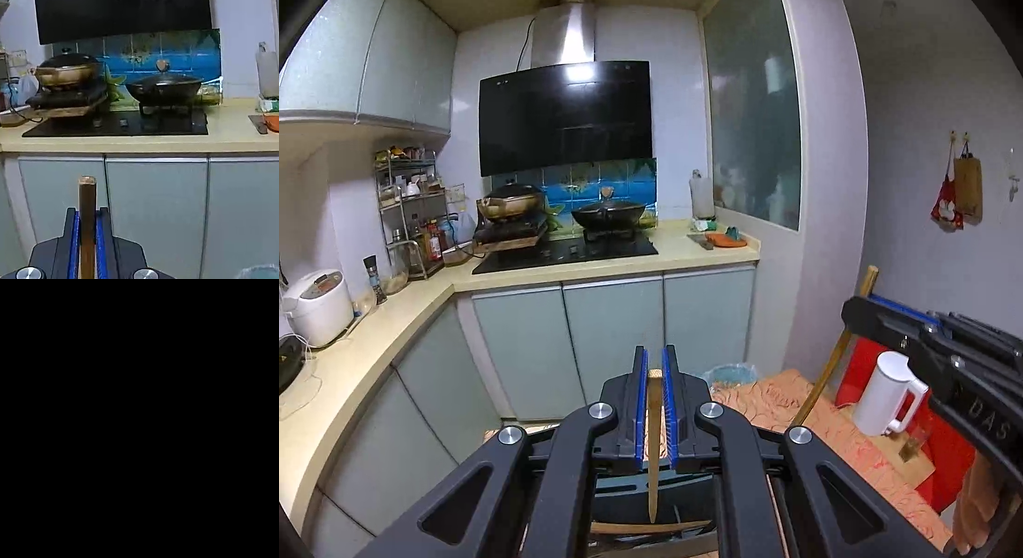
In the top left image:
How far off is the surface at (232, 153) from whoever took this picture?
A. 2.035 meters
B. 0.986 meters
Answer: B. 0.986 meters
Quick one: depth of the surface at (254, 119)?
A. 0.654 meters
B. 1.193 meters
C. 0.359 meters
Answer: B. 1.193 meters
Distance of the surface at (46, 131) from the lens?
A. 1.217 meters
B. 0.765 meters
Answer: A. 1.217 meters
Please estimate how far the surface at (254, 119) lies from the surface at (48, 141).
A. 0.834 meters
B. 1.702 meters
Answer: A. 0.834 meters
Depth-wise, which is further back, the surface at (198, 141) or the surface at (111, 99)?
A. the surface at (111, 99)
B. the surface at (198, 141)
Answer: A. the surface at (111, 99)
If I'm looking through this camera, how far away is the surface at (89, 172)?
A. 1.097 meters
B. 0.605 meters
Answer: A. 1.097 meters
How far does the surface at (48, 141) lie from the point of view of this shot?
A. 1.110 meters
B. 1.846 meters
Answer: A. 1.110 meters
